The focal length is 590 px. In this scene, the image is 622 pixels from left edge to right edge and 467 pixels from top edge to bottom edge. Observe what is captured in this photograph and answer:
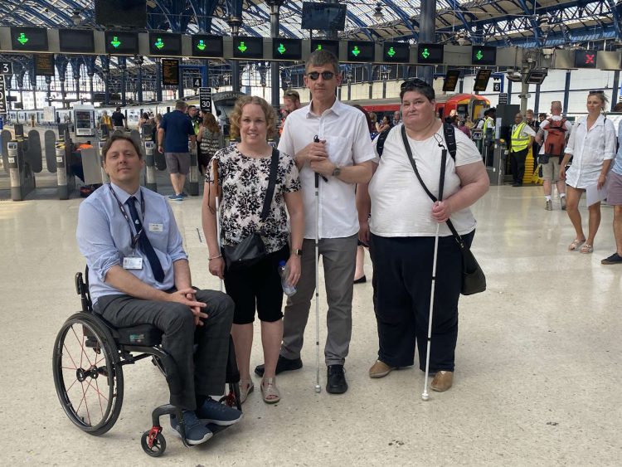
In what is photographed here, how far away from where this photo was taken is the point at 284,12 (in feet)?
140

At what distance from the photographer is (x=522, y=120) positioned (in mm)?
12836

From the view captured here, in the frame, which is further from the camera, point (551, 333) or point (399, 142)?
point (551, 333)

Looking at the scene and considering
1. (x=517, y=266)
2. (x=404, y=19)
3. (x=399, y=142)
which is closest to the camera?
(x=399, y=142)

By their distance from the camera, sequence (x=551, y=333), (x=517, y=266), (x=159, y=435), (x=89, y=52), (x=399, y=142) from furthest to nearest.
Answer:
(x=89, y=52) > (x=517, y=266) > (x=551, y=333) > (x=399, y=142) > (x=159, y=435)

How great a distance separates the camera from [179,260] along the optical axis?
299 cm

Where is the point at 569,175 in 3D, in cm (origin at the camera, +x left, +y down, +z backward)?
(-294, -66, -671)

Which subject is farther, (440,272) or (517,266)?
(517,266)

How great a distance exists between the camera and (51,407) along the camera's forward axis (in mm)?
3096

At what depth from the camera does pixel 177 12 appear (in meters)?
35.9

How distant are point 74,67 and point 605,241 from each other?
6988 cm

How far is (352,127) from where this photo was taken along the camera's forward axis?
311 centimetres

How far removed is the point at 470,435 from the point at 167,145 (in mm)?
8224

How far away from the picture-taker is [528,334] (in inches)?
164

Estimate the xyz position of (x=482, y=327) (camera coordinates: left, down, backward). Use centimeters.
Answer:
(-126, 69, -433)

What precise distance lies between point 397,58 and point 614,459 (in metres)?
15.7

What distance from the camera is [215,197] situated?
9.78 feet

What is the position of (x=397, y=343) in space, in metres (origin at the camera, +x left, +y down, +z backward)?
(-0.52, 0.66, -3.50)

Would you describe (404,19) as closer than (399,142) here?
No

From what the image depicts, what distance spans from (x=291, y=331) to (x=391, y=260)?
2.42 ft

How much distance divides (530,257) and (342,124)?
4.02 m

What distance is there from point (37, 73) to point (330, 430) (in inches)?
874

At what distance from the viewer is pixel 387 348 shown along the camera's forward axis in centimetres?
351
